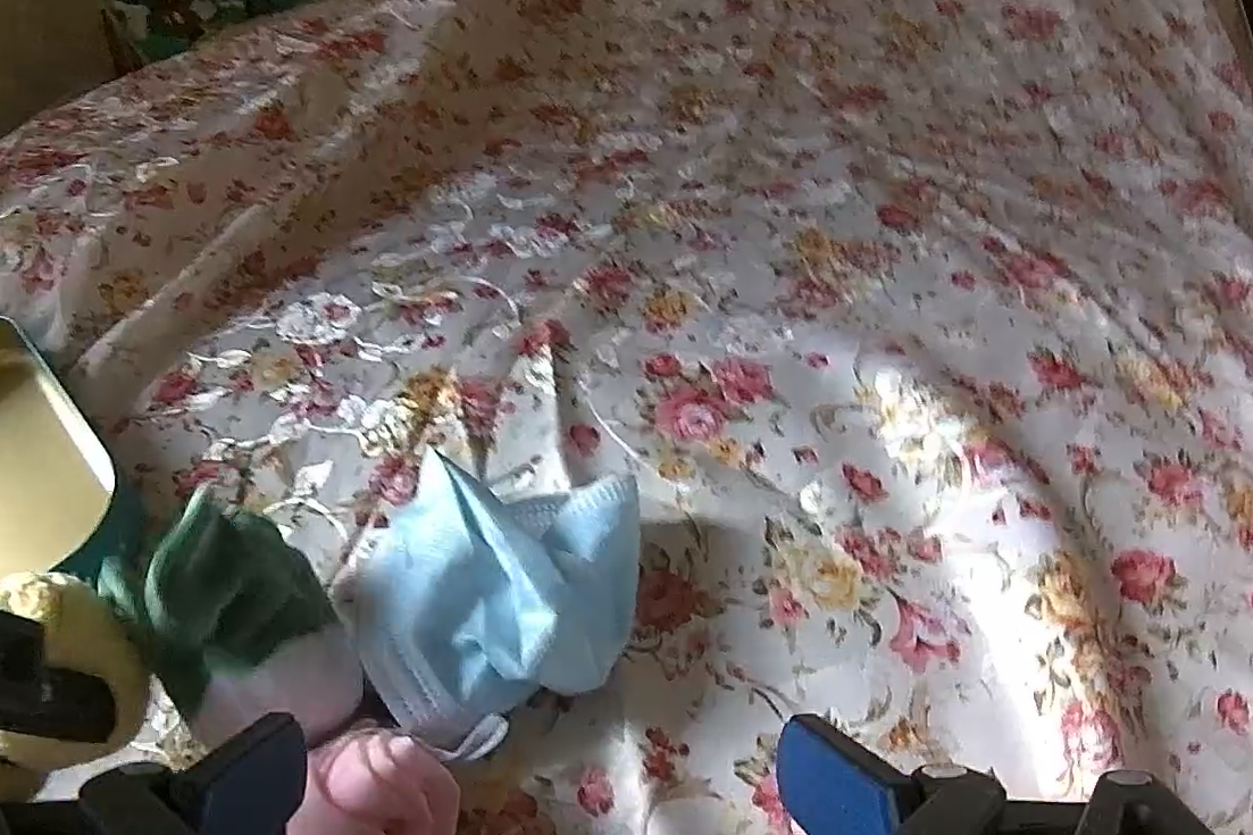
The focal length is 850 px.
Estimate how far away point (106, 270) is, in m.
0.405
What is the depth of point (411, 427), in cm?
33.2
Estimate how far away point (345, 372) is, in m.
0.366
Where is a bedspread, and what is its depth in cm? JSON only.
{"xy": [812, 156], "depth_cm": 46.4}
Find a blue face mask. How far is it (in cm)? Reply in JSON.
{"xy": [484, 602], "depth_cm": 23.3}
